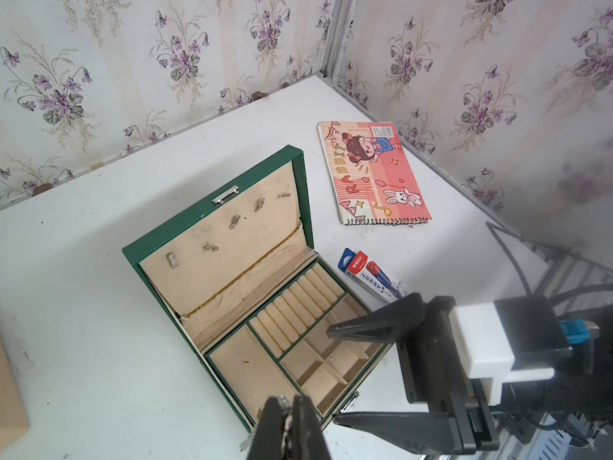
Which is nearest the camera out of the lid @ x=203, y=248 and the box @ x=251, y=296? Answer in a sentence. The closer one is the lid.
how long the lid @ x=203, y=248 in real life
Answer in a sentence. It's about 224 mm long.
